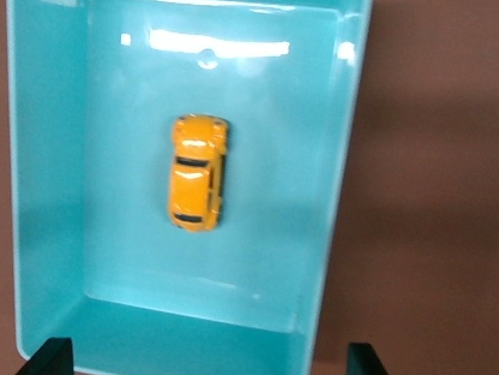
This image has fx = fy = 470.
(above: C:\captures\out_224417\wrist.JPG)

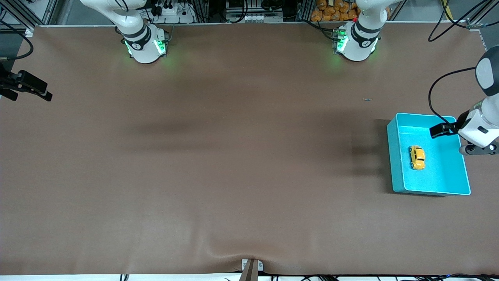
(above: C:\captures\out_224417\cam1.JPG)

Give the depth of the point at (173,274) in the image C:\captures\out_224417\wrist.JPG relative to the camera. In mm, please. 461 mm.
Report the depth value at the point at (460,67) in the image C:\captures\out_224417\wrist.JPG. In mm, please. 381 mm.
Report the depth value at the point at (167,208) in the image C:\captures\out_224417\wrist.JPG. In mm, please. 445 mm.
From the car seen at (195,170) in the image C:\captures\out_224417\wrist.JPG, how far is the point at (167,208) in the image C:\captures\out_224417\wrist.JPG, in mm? 70 mm.
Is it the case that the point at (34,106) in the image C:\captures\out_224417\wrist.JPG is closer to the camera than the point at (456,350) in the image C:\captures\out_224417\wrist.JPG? Yep.
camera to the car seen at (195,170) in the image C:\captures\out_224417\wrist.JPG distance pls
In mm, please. 394 mm.
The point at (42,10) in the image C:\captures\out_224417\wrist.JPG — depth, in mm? 351 mm.
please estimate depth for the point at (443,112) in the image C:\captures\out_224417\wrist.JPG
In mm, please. 391 mm.
